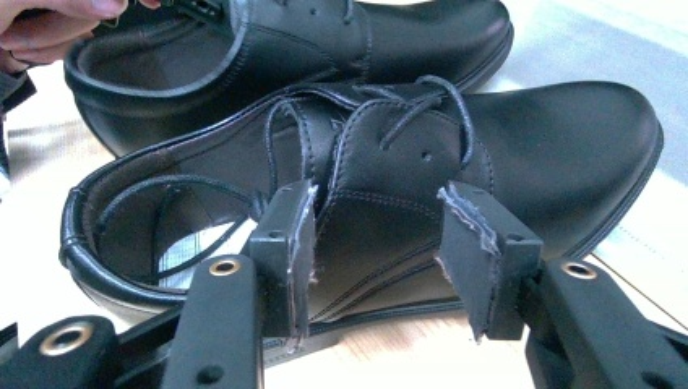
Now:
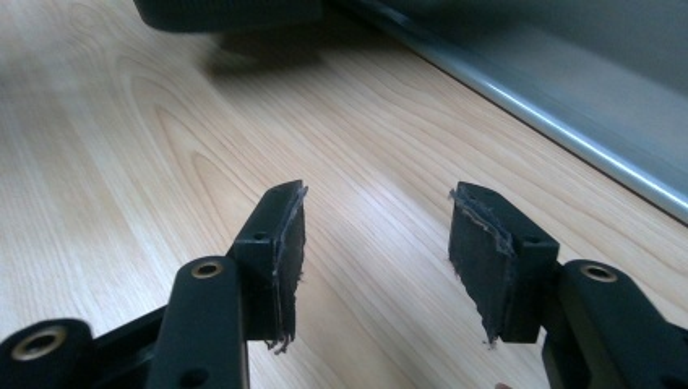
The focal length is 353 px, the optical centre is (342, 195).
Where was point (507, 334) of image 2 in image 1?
on the gripper
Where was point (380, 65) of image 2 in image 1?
hidden
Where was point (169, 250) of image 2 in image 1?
out of view
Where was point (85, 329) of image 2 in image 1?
on the gripper
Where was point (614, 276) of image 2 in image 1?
on the gripper
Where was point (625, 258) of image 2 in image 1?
out of view
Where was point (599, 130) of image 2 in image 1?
out of view
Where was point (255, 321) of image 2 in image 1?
on the gripper
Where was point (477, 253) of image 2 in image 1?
on the gripper
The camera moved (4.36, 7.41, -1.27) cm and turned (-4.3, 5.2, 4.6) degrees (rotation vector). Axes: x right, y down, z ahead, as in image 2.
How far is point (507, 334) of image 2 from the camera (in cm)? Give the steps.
In image 1: it moves with the camera, so can't triangulate
Estimated depth ≈ 7.9 cm
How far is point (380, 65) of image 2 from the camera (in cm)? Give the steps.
In image 1: hidden, so can't triangulate
Estimated depth ≈ 23.2 cm
